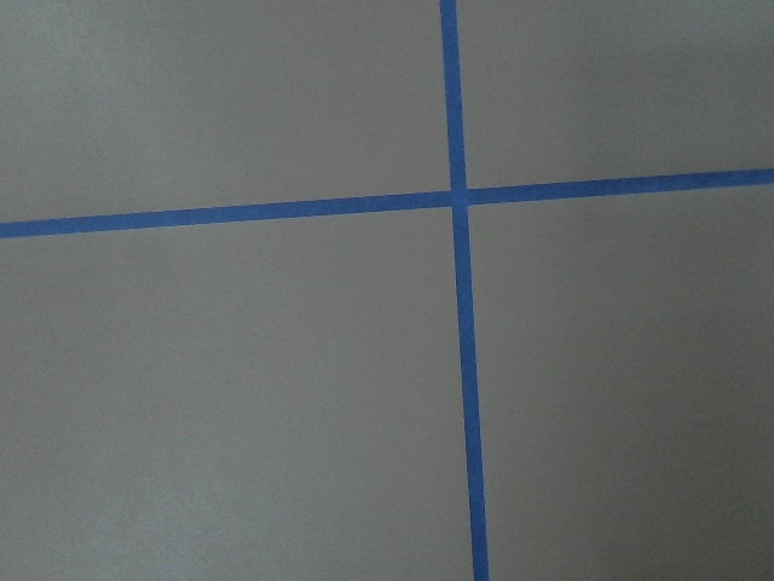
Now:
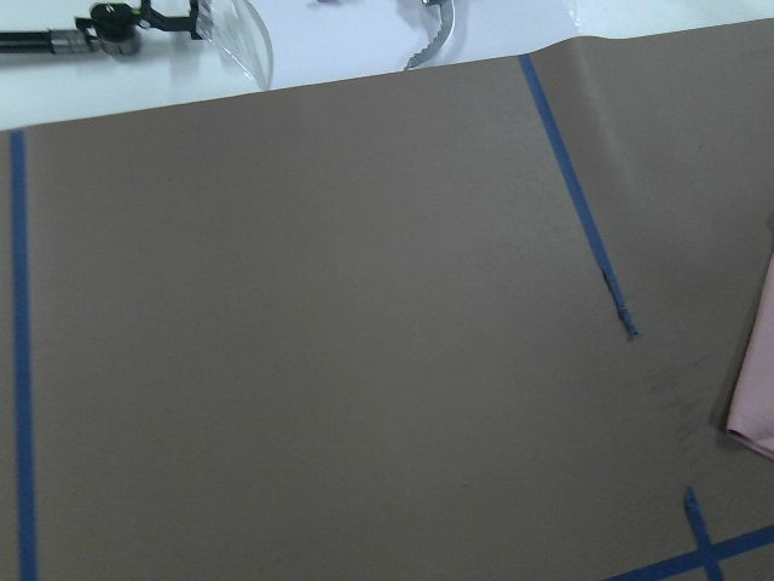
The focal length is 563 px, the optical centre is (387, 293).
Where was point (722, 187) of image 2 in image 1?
out of view
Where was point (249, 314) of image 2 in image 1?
out of view
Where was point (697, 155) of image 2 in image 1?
out of view
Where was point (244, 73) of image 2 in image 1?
out of view
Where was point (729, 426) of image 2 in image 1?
out of view
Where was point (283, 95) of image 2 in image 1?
out of view
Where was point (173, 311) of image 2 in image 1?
out of view
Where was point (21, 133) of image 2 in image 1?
out of view
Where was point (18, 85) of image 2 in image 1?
out of view
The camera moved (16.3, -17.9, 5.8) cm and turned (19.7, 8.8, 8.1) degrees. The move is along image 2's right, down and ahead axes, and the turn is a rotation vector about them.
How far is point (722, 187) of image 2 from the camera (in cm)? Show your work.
Same point in image 1: out of view, so can't triangulate
Estimated depth ≈ 45.5 cm
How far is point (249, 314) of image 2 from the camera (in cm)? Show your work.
Same point in image 1: out of view, so can't triangulate
Estimated depth ≈ 38.5 cm
